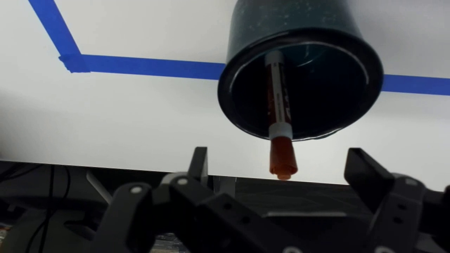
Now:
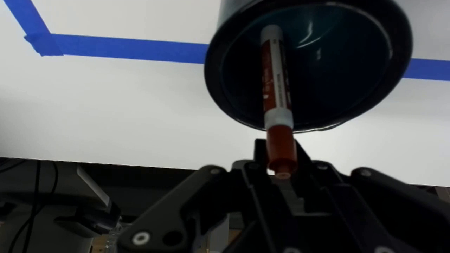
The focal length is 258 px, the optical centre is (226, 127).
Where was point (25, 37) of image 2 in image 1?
[59, 57]
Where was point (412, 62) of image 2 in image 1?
[398, 79]
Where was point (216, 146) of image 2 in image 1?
[223, 152]
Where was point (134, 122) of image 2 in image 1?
[149, 130]
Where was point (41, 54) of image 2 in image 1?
[71, 72]
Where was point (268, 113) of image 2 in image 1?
[271, 127]
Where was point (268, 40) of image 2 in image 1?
[269, 64]
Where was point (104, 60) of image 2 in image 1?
[126, 76]
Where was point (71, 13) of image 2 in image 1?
[101, 37]
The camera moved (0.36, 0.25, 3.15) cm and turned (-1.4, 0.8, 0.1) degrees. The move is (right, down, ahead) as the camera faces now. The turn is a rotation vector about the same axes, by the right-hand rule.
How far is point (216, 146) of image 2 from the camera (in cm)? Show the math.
Same point in image 1: (223, 152)
Lens distortion: small
Without the rotation = (223, 152) rotated by (1.4, -0.8, -0.1) degrees = (219, 146)
Disparity in x = 219 - 216 = 3 px, too small to triangulate
Estimated depth ≈ 37.0 cm
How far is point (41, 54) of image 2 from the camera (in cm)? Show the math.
Same point in image 1: (71, 72)
Lens distortion: small
Without the rotation = (71, 72) rotated by (1.4, -0.8, -0.1) degrees = (65, 65)
Disparity in x = 65 - 41 = 24 px
Pixels from centre = 65 - 226 = -161 px
Depth = (focal length · move right - pixels from centre · move ahead) / disparity = (258 · 0.36 - (-161) · 3.15) / 24 = (92.88 - (-507.15)) / 24 = 600.03 / 24 = 25.0 cm
